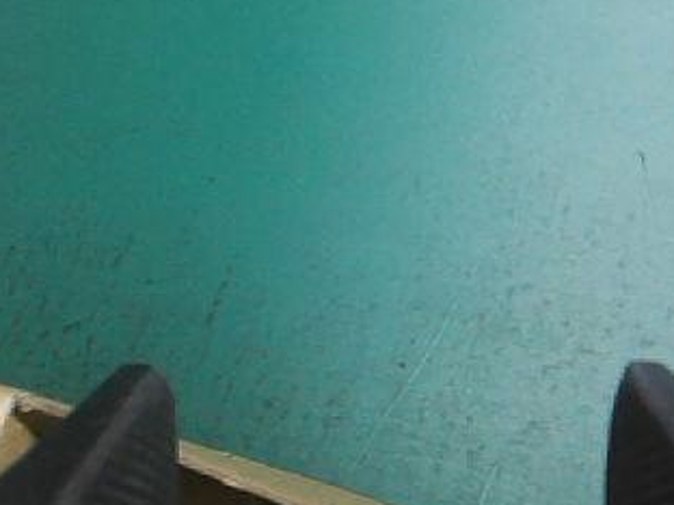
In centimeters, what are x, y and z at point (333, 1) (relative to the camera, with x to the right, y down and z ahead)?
(-0.2, -10.9, 45.4)

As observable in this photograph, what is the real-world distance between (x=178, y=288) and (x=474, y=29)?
0.160 m

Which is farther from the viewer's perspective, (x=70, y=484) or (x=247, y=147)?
(x=247, y=147)

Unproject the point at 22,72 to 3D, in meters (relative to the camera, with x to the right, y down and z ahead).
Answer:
(-0.142, -0.082, 0.484)

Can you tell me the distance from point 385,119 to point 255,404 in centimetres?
12.3

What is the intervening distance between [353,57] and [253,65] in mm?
44

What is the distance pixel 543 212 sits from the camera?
0.401m

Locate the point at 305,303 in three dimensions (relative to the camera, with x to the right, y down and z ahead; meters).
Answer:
(-0.012, 0.019, 0.415)

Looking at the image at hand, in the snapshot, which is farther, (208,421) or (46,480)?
(208,421)

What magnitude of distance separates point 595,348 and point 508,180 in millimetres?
72

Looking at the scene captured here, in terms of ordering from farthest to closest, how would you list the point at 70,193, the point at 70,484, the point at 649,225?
the point at 70,193 > the point at 649,225 > the point at 70,484

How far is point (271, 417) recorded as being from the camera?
40.5cm

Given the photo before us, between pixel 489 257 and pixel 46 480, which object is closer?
pixel 46 480

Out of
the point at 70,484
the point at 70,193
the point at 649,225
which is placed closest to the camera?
the point at 70,484

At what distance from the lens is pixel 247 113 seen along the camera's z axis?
448 mm

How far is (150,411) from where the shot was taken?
0.111 meters

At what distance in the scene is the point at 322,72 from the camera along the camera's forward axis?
445 mm

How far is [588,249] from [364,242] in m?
0.086

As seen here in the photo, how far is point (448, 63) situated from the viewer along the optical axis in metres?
0.430

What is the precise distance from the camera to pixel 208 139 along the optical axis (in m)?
0.449

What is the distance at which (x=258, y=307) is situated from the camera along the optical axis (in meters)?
0.420

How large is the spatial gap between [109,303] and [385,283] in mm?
114

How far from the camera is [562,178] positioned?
1.321ft
